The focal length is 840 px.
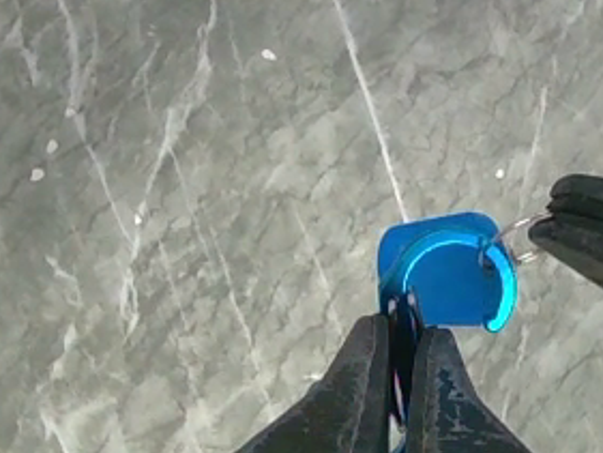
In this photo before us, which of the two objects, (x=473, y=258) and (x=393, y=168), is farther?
(x=393, y=168)

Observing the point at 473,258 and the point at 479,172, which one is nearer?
the point at 473,258

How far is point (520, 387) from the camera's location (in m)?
0.347

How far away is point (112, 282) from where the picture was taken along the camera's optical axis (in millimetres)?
305

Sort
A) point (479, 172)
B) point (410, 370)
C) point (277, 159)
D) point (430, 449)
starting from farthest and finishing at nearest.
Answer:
point (479, 172) → point (277, 159) → point (410, 370) → point (430, 449)

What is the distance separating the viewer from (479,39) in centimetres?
35.6

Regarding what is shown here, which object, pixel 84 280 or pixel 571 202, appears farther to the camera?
pixel 84 280

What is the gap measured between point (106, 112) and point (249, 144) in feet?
0.168

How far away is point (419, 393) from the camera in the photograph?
0.105 metres

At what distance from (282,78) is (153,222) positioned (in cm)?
7.3

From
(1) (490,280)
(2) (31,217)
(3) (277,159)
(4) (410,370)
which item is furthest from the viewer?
(3) (277,159)

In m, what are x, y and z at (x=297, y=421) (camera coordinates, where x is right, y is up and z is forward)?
(0.000, -0.022, 0.097)

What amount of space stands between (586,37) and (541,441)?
183mm

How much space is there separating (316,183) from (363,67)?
0.052 meters

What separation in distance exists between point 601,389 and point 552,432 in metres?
0.032

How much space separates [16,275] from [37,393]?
0.040 m

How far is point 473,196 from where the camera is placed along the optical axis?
0.348 metres

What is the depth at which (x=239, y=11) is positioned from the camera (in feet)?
1.070

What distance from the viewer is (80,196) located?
305 mm

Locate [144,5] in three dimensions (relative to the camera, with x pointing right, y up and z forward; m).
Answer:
(-0.055, 0.079, 0.317)

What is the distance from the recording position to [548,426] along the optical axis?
0.350 metres

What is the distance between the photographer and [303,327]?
323mm

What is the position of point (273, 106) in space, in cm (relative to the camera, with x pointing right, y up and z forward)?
(-1.0, 4.6, 32.7)
